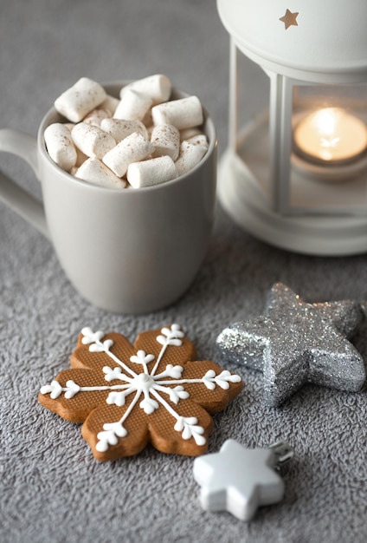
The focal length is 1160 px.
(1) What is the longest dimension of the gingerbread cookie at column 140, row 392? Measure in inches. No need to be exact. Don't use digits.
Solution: four inches
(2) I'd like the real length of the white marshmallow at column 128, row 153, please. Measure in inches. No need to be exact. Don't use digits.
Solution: one inch
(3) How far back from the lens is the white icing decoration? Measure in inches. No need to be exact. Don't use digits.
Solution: twenty-two inches
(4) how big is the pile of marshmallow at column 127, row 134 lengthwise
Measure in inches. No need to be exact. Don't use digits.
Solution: three inches
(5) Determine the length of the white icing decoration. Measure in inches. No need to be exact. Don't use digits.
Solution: four inches
